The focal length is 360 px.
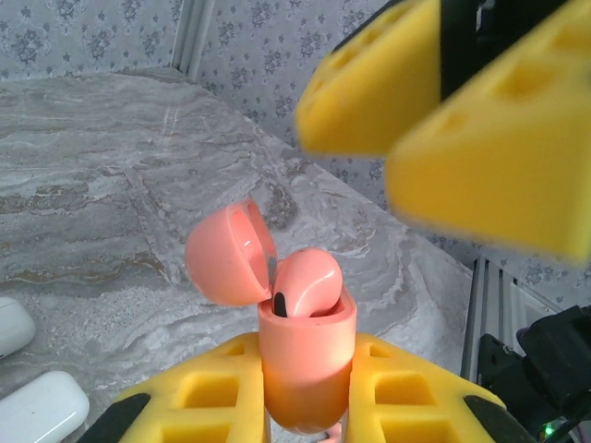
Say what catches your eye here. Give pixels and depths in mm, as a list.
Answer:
- lid [230, 254]: 67 mm
- pink charging case [306, 355]: 69 mm

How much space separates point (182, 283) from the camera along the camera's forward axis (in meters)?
0.370

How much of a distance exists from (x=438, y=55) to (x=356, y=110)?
0.112ft

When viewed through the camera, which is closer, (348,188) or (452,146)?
(452,146)

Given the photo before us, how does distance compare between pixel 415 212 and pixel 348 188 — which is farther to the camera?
pixel 348 188

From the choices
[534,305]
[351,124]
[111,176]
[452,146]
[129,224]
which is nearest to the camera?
[452,146]

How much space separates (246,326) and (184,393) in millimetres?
311

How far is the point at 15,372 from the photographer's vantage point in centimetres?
25.7

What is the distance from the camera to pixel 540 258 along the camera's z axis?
0.640m

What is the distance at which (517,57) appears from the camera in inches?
2.70

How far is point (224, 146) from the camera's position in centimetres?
59.7

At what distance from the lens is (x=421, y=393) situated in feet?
0.219

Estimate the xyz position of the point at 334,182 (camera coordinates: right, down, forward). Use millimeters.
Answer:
(63, -72, 658)

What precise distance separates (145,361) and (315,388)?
0.277 metres

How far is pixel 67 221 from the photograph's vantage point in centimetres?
36.7

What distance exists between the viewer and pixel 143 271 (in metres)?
0.361

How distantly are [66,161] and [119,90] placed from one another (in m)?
0.217

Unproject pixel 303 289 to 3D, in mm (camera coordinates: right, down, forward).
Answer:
(1, 14, 75)
